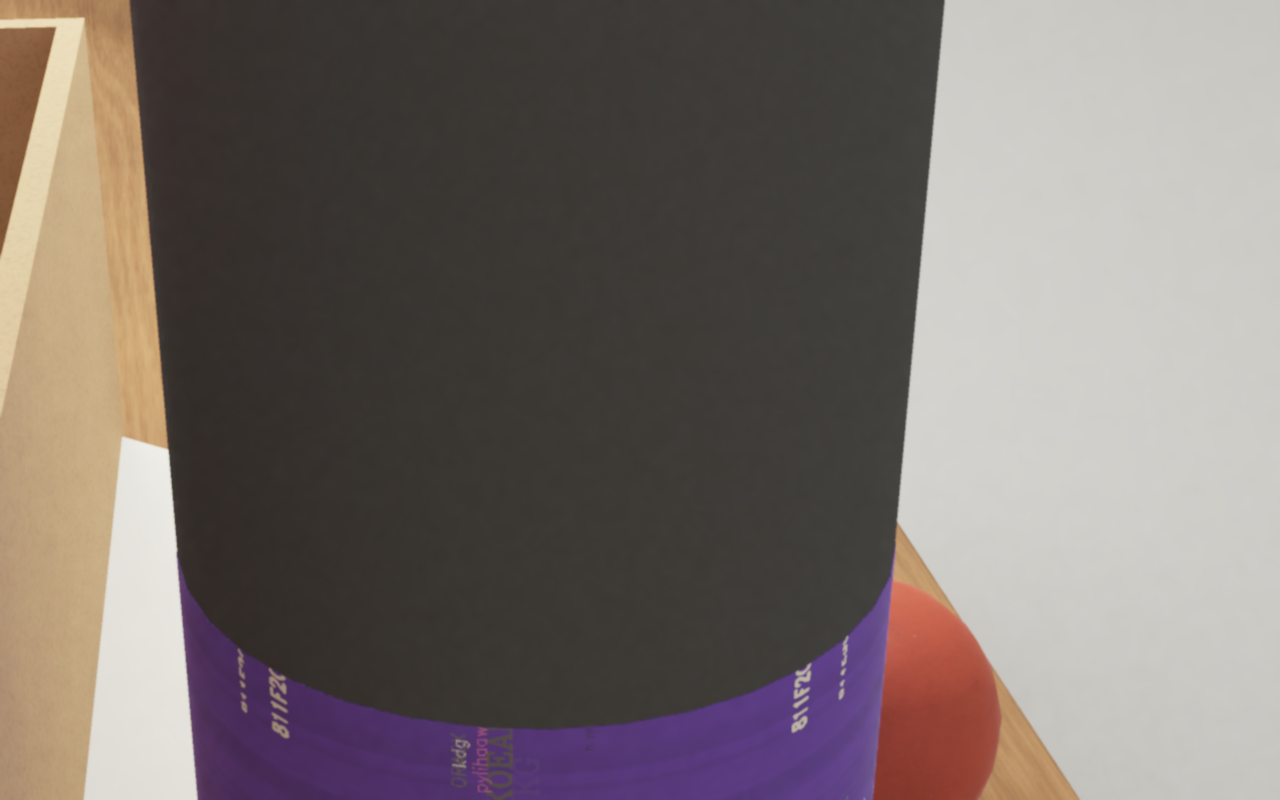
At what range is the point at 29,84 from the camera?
558 millimetres

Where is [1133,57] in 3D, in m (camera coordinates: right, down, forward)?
(0.692, -0.480, 3.087)

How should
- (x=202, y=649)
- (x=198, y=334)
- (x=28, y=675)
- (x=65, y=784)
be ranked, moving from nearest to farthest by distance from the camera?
(x=198, y=334) → (x=202, y=649) → (x=28, y=675) → (x=65, y=784)

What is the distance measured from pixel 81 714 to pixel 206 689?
0.742 ft

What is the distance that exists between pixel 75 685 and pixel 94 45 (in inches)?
19.71

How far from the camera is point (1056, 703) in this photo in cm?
170.5

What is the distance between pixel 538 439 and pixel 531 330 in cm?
1.2

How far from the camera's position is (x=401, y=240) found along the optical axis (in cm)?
20.9

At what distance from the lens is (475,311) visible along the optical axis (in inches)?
8.31

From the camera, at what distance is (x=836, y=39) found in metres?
0.210

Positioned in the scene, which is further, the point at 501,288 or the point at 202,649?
the point at 202,649

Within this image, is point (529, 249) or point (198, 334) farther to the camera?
point (198, 334)

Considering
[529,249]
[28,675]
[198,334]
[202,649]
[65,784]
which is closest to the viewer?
[529,249]

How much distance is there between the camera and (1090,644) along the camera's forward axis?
1.778m

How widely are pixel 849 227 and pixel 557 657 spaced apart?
2.12 inches

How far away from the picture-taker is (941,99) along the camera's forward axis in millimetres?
2914

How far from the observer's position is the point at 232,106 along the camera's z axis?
0.212 m

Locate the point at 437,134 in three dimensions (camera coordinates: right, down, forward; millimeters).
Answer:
(-19, -25, 203)

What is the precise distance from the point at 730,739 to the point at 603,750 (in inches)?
0.59

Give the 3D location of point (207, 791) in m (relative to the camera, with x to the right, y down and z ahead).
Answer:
(-0.053, 0.048, 0.268)

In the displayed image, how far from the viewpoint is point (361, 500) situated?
224 mm

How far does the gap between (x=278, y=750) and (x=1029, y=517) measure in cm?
175.2

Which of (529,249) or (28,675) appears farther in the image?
(28,675)
